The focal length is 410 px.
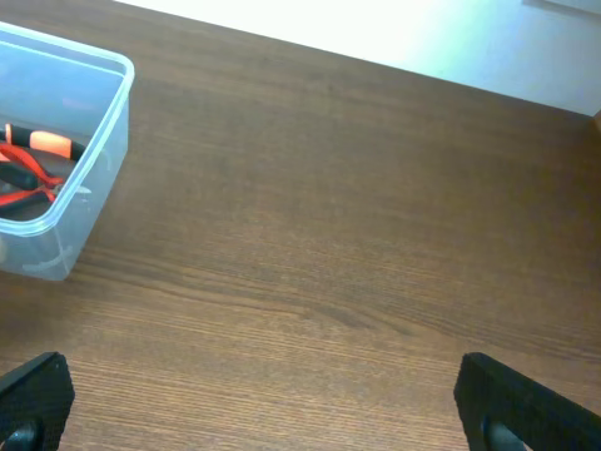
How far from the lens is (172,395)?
0.958 feet

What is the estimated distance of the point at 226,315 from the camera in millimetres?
339

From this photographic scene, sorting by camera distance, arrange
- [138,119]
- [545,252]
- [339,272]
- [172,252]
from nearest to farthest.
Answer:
[172,252], [339,272], [138,119], [545,252]

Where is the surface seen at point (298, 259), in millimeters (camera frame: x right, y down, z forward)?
(-3, 33, 390)

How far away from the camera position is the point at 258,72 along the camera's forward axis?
53.7 cm

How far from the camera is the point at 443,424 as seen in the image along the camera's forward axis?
0.34m

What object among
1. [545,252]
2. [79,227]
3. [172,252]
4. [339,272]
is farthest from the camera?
[545,252]

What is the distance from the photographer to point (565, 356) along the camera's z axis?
41.8 centimetres

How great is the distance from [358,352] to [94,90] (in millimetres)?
330

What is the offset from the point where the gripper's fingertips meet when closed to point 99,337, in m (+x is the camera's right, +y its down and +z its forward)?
(-0.145, 0.052, 0.204)

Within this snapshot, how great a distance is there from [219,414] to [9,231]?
191mm

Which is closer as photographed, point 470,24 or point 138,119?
point 138,119

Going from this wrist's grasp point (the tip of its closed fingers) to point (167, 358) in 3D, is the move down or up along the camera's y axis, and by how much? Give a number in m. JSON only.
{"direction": "down", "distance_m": 0.069}

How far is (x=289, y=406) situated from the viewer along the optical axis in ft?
1.03

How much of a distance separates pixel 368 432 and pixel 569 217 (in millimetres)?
398

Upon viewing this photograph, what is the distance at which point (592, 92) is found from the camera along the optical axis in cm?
67.6

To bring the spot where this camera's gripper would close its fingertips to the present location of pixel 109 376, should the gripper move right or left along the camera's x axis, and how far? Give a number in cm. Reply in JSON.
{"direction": "left", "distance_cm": 13.1}

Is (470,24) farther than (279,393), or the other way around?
(470,24)

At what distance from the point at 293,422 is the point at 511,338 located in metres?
0.23

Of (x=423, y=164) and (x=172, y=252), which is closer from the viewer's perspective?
(x=172, y=252)

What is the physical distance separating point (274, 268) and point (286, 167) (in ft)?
0.43

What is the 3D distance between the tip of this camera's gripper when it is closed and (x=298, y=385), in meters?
0.25

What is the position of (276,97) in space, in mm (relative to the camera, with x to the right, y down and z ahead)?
(-32, -164, 518)

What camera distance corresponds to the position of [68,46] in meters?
0.32

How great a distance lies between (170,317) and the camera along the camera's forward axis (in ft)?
1.06

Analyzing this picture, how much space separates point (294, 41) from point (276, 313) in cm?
42.6

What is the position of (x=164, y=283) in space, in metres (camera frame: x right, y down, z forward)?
(-0.116, 0.050, 0.338)
